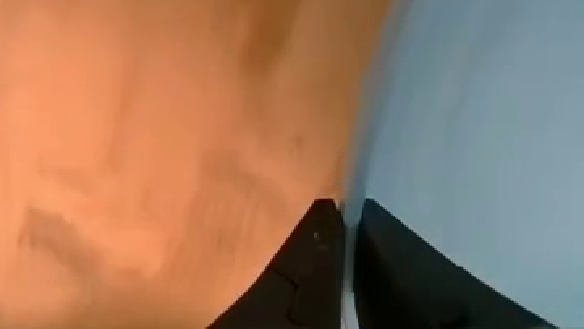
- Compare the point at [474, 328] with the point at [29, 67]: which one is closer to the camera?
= point at [474, 328]
